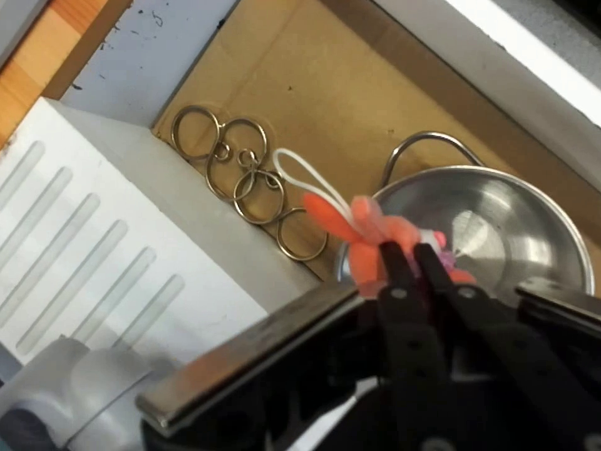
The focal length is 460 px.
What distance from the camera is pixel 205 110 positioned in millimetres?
297

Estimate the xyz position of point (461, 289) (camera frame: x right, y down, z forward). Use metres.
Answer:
(0.045, 0.018, 0.125)

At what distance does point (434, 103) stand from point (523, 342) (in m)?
0.197

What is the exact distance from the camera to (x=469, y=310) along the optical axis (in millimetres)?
112

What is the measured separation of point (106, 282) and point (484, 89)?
0.722ft

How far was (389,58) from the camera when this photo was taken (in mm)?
266

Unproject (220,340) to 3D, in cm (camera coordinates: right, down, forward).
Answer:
(-3.6, 5.2, 20.9)

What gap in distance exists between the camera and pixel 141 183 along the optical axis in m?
0.226

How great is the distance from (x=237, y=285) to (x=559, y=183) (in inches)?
7.29

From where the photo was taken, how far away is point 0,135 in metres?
0.231

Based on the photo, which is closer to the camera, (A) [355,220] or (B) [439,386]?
(B) [439,386]

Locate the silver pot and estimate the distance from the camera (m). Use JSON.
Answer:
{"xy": [518, 219], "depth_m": 0.220}

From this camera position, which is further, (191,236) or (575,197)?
(575,197)

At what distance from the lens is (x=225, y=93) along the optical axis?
295 mm

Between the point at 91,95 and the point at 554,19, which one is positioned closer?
the point at 91,95

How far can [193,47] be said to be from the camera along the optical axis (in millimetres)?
288

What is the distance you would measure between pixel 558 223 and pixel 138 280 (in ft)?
0.644

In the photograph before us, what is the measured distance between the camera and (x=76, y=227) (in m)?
0.228

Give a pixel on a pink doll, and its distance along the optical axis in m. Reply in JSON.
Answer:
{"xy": [382, 233], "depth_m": 0.162}
